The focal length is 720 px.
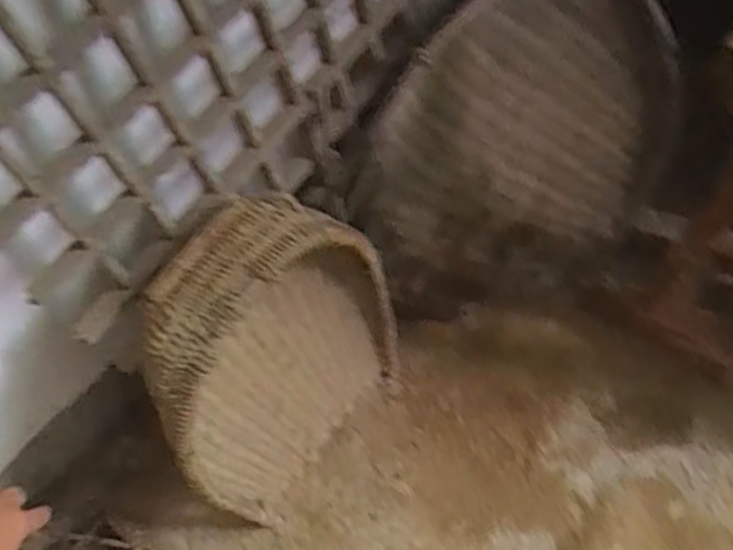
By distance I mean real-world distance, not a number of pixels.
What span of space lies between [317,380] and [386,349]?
0.138 metres

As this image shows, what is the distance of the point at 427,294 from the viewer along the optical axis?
57.56 inches

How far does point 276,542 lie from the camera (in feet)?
4.311

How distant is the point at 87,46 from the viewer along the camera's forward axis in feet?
2.471

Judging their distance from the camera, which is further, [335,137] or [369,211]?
[369,211]

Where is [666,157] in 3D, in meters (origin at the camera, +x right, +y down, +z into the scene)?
(0.601, -0.235, 1.461)

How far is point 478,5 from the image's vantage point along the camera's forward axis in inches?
46.75

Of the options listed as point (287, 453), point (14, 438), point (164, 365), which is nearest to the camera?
point (164, 365)

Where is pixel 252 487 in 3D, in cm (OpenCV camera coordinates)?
(-19.9, 37.2, 124.6)

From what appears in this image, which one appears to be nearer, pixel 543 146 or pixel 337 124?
pixel 337 124

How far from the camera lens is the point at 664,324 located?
142.7 cm

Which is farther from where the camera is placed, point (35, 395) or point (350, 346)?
point (350, 346)

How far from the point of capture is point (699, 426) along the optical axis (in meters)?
1.397

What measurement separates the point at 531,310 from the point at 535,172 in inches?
11.22

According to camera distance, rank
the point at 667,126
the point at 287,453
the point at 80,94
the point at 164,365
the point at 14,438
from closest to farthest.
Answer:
the point at 80,94
the point at 164,365
the point at 14,438
the point at 287,453
the point at 667,126

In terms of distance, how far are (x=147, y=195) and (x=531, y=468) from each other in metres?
0.862

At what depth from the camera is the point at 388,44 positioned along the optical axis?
121.5cm

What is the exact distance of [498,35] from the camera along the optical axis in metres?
1.243

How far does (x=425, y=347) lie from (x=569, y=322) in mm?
316

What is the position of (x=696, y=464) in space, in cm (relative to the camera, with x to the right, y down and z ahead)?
(60.5, 34.7, 131.6)

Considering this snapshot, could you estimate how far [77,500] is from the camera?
129.8 cm

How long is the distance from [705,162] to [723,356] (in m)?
0.385

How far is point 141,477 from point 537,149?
3.364 feet
